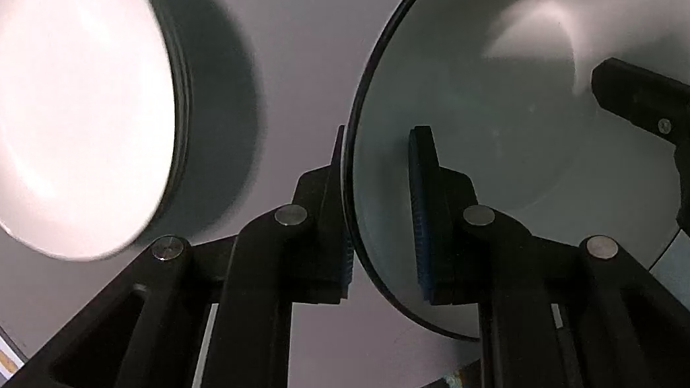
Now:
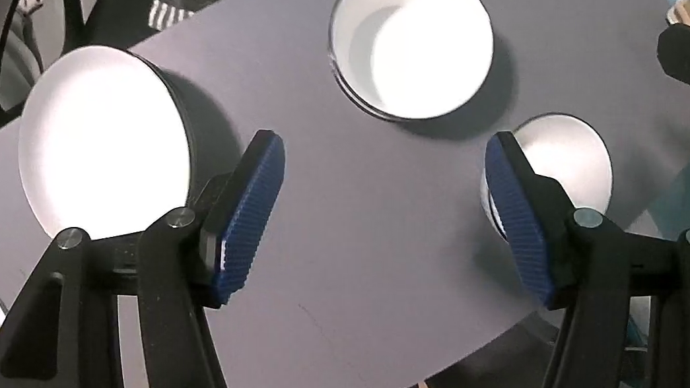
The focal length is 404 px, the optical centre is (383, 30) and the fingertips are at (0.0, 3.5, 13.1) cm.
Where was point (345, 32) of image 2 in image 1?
out of view
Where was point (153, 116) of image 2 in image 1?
[115, 11]
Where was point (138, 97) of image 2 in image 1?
out of view
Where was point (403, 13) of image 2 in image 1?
out of view
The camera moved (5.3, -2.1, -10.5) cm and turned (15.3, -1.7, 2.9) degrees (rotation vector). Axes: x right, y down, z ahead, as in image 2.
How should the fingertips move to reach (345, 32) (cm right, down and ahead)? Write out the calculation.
In image 1: out of view, so can't triangulate
Depth by eye: about 30.0 cm
Right of the camera = (x - centre x) * depth / focal length = (345 - 383) * 30.0 / 404 = -2.8 cm
Down from the camera = (y - centre y) * depth / focal length = (32 - 30) * 30.0 / 404 = 0.1 cm
From the fingertips = (right, down, depth) - fingertips = (-2.8, 0.1, 30.0) - (0.0, 3.5, 13.1) = (-2.8, -3.4, 16.9) cm
Between the fingers? no
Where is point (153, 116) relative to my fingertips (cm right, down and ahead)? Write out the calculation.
In image 1: (115, 11)
Lens distortion: too large to triangulate
Depth by eye: about 27.8 cm
Right of the camera: about -18.3 cm
Down from the camera: about 6.8 cm
From the fingertips = (right, down, depth) - fingertips = (-18.3, 6.8, 27.8) - (0.0, 3.5, 13.1) = (-18.3, 3.3, 14.7) cm
Between the fingers? no
